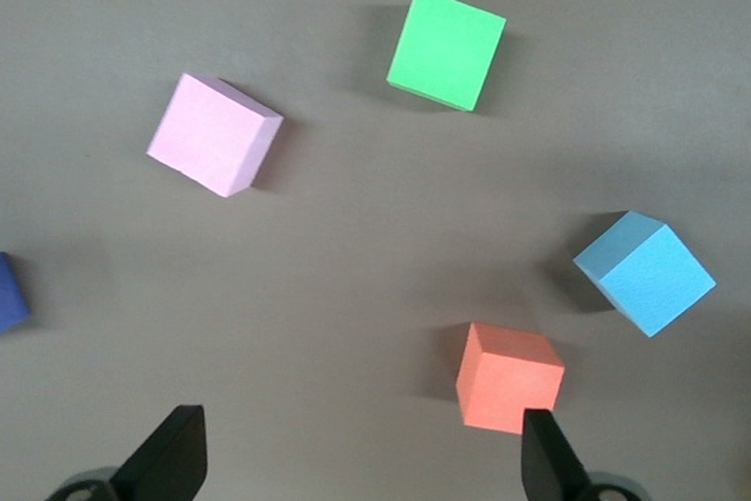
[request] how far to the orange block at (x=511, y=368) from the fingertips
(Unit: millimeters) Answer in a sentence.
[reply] The orange block at (x=511, y=368) lies roughly 250 millimeters from the fingertips.
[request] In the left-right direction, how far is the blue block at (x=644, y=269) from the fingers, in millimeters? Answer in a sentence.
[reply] With respect to the gripper tips, the lateral displacement of the blue block at (x=644, y=269) is 183 millimeters to the right.
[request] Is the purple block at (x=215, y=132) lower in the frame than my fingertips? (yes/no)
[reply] No.
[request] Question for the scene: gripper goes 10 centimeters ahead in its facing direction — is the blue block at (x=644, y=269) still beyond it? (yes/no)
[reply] yes
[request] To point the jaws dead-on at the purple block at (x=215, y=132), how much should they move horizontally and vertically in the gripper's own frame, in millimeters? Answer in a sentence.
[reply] Move the gripper 112 millimeters to the left and 113 millimeters up.
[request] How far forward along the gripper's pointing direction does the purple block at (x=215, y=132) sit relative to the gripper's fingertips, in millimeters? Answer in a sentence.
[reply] The approach-axis offset between the TCP and the purple block at (x=215, y=132) is 208 millimeters.
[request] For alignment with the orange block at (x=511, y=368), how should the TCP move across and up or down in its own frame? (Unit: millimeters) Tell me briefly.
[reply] Move 93 millimeters to the right and 55 millimeters down.
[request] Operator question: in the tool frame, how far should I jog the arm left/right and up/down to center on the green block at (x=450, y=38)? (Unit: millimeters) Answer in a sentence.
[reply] The gripper should go 44 millimeters to the right and 172 millimeters up.
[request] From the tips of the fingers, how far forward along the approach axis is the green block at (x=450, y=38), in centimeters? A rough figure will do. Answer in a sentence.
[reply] Counting only the direction the gripper points, the green block at (x=450, y=38) is ahead of the jaw tips by 20 centimeters.
